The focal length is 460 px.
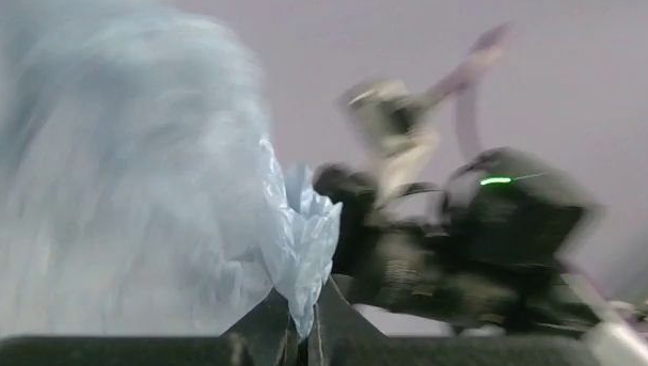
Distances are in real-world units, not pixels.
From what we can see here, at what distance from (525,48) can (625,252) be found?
323 millimetres

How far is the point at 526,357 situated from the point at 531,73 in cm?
61.9

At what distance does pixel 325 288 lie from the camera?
112 millimetres

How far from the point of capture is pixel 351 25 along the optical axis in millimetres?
573

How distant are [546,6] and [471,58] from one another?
9.9 cm

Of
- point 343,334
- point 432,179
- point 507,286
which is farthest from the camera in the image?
point 432,179

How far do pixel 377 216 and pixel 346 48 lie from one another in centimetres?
37.3

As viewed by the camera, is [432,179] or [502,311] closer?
[502,311]

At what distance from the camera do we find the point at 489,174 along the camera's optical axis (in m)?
0.261

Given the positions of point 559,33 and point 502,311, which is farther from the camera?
point 559,33

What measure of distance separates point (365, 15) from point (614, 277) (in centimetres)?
51.2

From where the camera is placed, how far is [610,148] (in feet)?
1.966

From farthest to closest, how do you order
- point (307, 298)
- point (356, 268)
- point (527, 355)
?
point (356, 268) → point (307, 298) → point (527, 355)

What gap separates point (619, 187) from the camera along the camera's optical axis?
0.612 meters

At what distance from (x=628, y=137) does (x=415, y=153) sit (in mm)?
470

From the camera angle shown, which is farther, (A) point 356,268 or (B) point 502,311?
(B) point 502,311

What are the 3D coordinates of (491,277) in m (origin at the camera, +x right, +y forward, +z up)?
(0.108, 0.293, -0.061)

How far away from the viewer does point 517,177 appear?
0.837ft

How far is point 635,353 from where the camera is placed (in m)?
0.333

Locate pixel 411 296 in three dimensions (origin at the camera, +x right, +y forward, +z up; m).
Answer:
(0.053, 0.273, -0.068)

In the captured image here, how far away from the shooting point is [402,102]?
252 millimetres

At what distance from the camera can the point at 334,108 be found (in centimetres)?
61.0

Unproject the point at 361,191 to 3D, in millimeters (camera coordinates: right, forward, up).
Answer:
(20, 248, -5)
